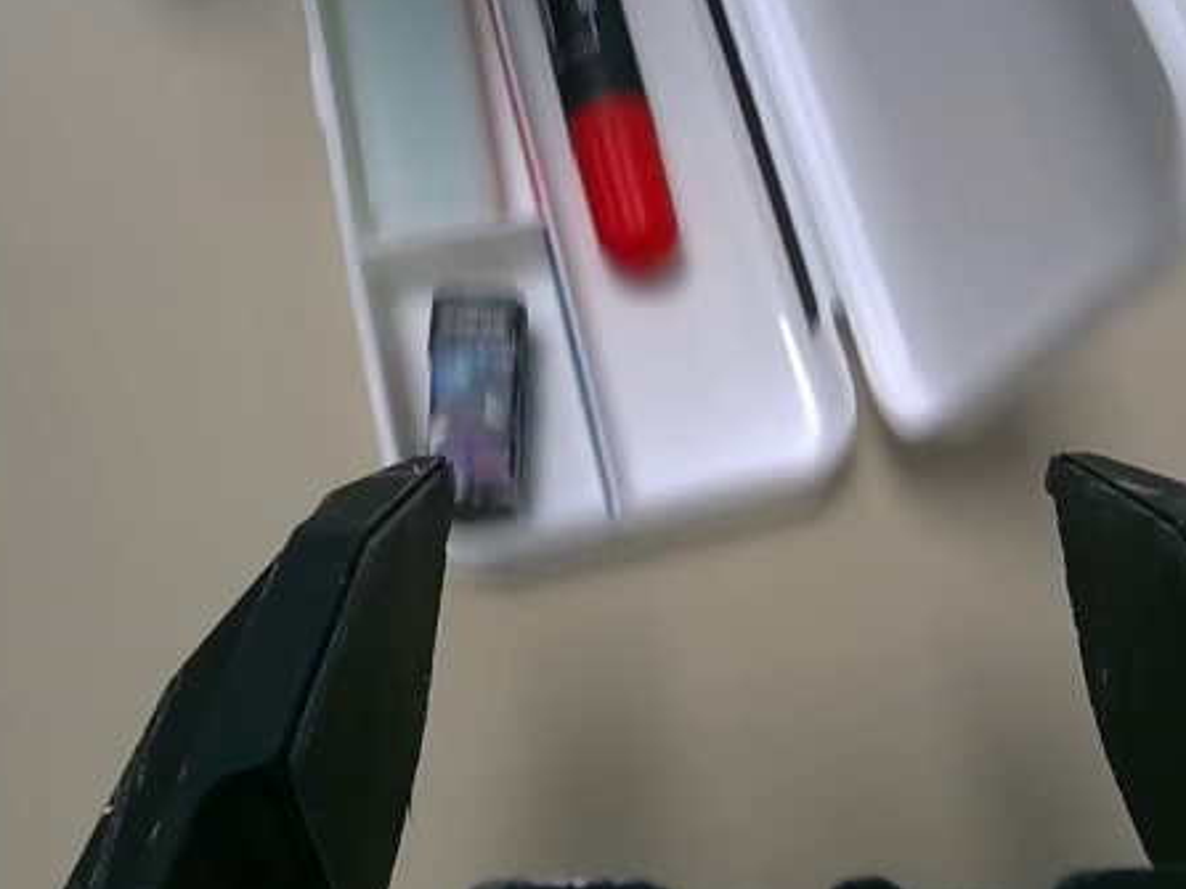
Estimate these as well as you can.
required jaw opening for the block at x=478, y=394	0.017 m
true length of the block at x=478, y=394	0.041 m
the block at x=478, y=394 z-depth	0.184 m
